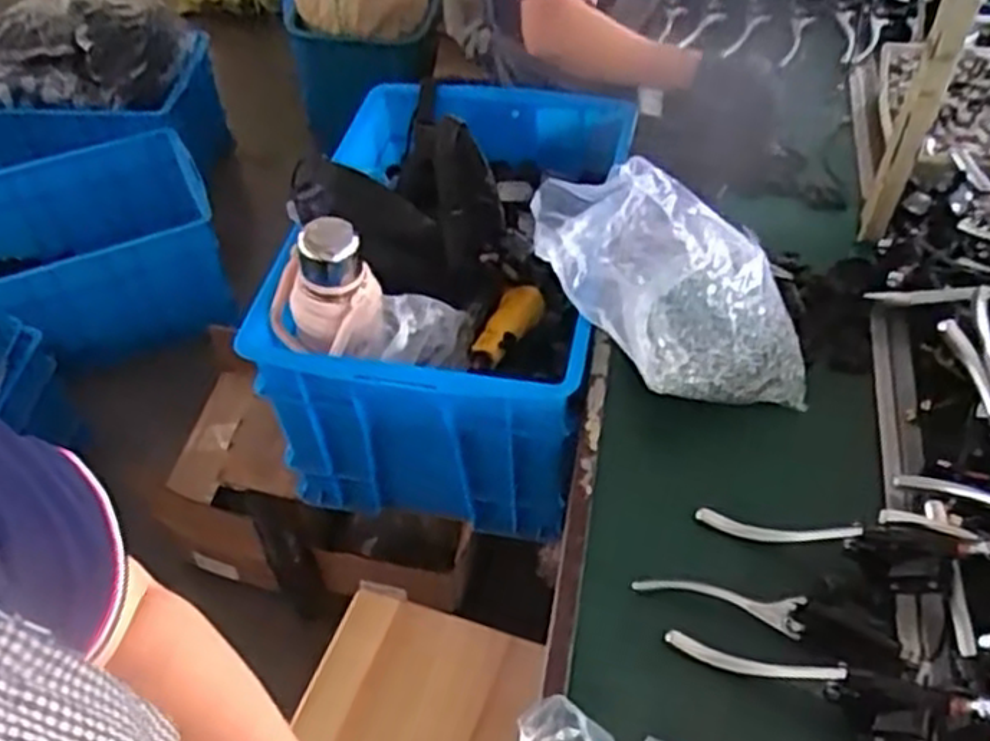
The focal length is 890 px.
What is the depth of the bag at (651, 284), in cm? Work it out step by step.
Endpoints: (590, 184), (797, 410)
Actual span ≈ 30.0 cm
Span in the image = √((797 − 590)² + (410 − 184)²) = 306 px
Depth = focal length × actual span / span in the image = 890 × 30.0 / 306 = 87.3 cm
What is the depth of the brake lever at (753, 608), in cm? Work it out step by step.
Endpoints: (630, 588), (800, 613)
Actual span ≈ 14.6 cm
Span in the image = √((800 − 630)² + (613 − 588)²) = 172 px
Depth = focal length × actual span / span in the image = 890 × 14.6 / 172 = 75.5 cm
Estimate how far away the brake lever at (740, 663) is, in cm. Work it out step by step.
Endpoints: (663, 641), (845, 680)
Actual span ≈ 15.0 cm
Span in the image = √((845 − 663)² + (680 − 641)²) = 186 px
Depth = focal length × actual span / span in the image = 890 × 15.0 / 186 = 71.8 cm
